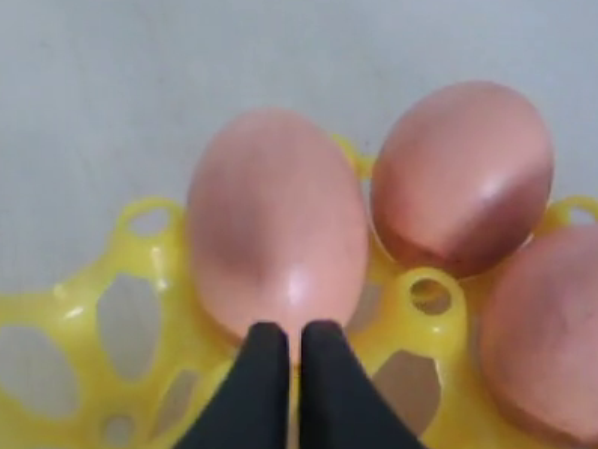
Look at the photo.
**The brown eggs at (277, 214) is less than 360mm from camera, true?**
yes

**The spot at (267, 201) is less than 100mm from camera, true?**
no

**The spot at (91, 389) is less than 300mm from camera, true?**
yes

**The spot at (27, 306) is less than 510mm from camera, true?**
yes

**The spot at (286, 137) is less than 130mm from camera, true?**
no

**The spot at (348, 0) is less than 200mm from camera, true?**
no

